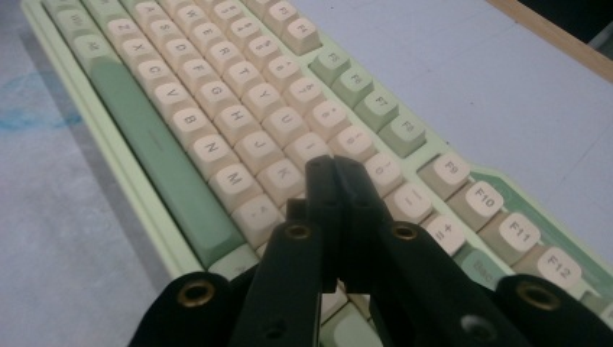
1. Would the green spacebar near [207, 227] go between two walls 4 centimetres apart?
yes
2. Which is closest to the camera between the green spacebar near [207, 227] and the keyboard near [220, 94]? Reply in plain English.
The green spacebar is nearer.
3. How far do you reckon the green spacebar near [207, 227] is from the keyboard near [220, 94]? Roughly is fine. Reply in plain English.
Straight line: 7 centimetres.
